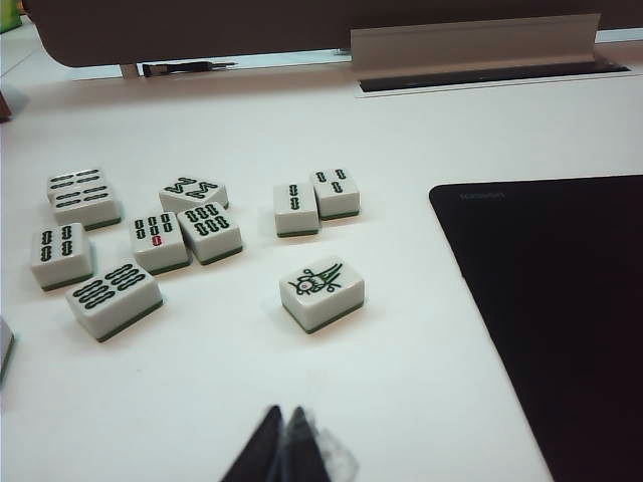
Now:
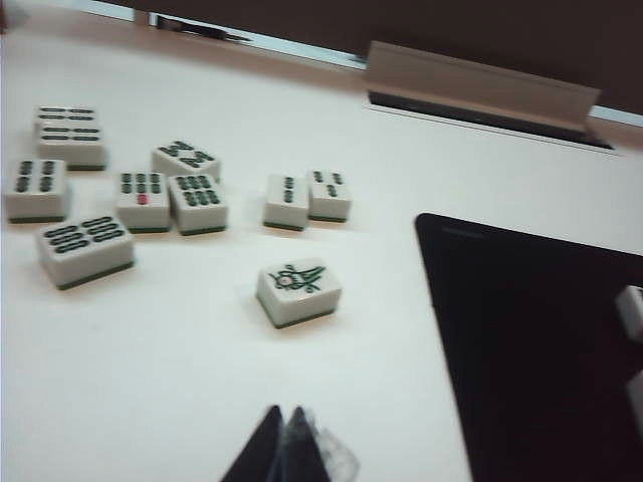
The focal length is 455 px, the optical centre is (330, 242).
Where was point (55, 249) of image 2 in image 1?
[85, 306]
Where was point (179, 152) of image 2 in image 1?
[184, 187]
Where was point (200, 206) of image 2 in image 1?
[212, 233]
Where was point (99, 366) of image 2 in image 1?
[147, 406]
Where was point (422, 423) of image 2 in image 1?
[472, 395]
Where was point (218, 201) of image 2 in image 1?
[228, 224]
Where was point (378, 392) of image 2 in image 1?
[420, 373]
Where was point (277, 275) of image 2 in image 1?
[297, 282]
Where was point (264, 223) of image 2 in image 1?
[279, 234]
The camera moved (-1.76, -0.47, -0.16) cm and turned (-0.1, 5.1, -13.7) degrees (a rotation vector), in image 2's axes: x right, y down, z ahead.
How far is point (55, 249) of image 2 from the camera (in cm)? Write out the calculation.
Same point in image 1: (85, 306)
Lens distortion: small
With the camera's turn undone = (85, 306) rotated by (0.1, -5.1, 13.7) degrees = (22, 241)
Disparity in x = 22 − 55 = -33 px
Pixels from centre = 22 − 330 = -308 px
Depth = (focal length × move right − pixels from centre × move ahead) / disparity = (455 × (-1.76) − (-308) × (-0.16)) / (-33) = (-800.8 − 49.28) / (-33) = -850.08 / (-33) = 25.8 cm
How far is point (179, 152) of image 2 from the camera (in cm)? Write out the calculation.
Same point in image 1: (184, 187)
Lens distortion: small
With the camera's turn undone = (184, 187) rotated by (0.1, -5.1, 13.7) degrees = (156, 145)
Disparity in x = 156 − 179 = -23 px
Pixels from centre = 156 − 330 = -174 px
Depth = (focal length × move right − pixels from centre × move ahead) / disparity = (455 × (-1.76) − (-174) × (-0.16)) / (-23) = (-800.8 − 27.84) / (-23) = -828.64 / (-23) = 36.0 cm
